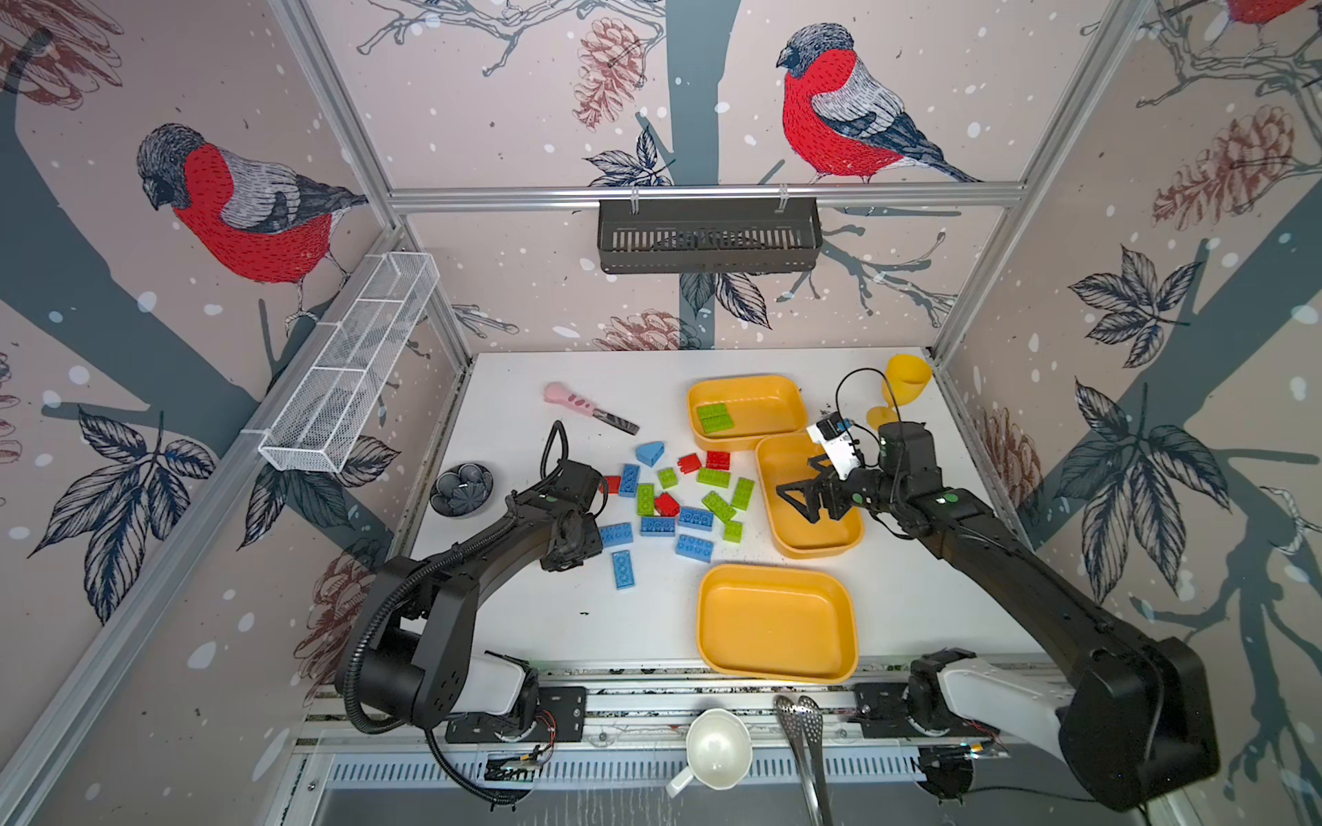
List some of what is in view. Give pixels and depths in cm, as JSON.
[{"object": "blue brick bottom vertical", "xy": [622, 564], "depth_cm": 89.9}, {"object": "blue brick", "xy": [690, 546], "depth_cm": 91.0}, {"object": "white measuring cup", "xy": [719, 748], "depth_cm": 70.9}, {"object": "green brick", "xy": [722, 480], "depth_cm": 100.7}, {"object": "blue brick", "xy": [690, 517], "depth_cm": 94.9}, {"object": "red brick", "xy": [690, 464], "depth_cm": 104.9}]
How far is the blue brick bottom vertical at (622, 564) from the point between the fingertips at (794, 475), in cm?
34.5
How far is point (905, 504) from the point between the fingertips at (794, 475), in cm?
21.5
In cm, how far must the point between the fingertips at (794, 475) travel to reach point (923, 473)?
22.2
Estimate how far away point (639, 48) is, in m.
0.816
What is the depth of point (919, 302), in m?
1.192
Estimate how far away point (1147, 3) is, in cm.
72.8
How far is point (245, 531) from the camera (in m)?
0.662
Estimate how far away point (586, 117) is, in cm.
89.0
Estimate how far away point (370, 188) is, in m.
0.928
